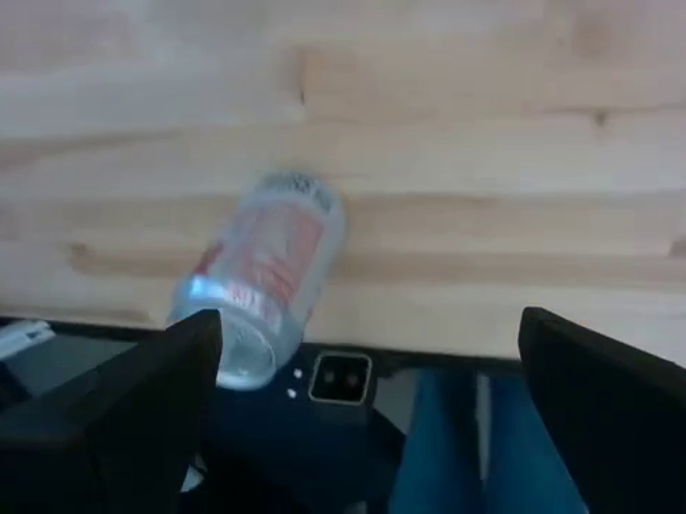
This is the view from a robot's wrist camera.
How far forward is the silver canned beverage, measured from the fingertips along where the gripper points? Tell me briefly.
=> 0.094 meters forward.
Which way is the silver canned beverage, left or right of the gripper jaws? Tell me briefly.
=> Should be left.
